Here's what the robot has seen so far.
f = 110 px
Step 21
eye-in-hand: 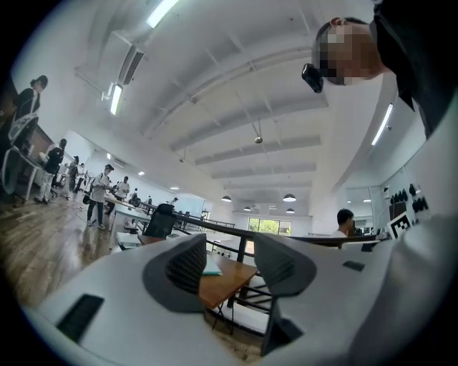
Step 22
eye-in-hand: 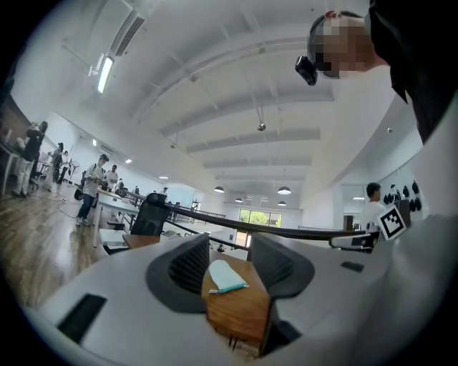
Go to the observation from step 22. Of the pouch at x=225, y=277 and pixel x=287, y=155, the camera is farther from pixel x=287, y=155.
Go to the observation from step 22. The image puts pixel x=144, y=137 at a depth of 11.0 ft.
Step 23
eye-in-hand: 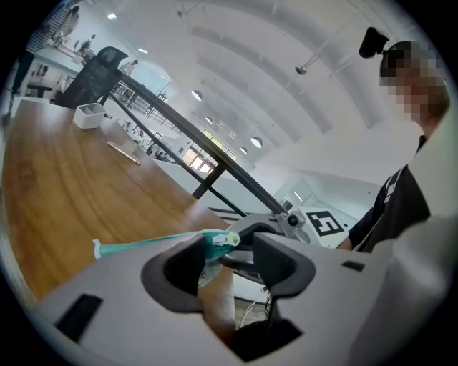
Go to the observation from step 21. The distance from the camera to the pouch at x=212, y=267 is 1.9 ft.
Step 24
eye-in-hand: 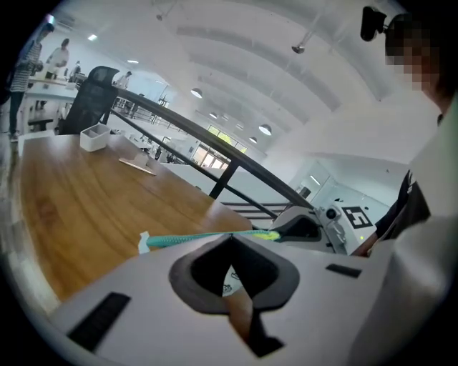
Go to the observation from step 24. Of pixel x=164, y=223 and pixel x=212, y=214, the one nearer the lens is pixel x=164, y=223.
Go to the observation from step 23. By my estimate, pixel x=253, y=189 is 2.2 ft from the camera.
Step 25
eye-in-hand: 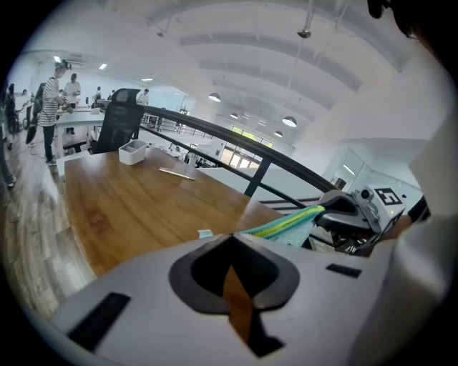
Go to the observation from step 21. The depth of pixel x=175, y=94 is 6.5 ft.
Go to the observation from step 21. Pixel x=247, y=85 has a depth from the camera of 6.0 ft.
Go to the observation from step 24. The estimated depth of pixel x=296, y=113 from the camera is 10.7 ft.
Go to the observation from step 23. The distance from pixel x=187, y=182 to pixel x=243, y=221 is 6.9 ft.
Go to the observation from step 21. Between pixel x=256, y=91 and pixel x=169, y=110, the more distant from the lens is pixel x=169, y=110.
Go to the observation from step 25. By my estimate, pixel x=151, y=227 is 0.8 ft from the camera.
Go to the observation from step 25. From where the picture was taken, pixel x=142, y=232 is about 0.7 ft away.
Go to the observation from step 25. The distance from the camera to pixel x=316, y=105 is 9.2 ft.
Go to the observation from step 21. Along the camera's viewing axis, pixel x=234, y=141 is 12.1 ft out.
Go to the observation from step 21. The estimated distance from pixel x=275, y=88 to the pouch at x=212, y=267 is 9.8 ft.
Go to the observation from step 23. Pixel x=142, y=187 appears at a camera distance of 1.0 ft.
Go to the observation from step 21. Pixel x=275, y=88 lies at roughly 5.8 ft from the camera.
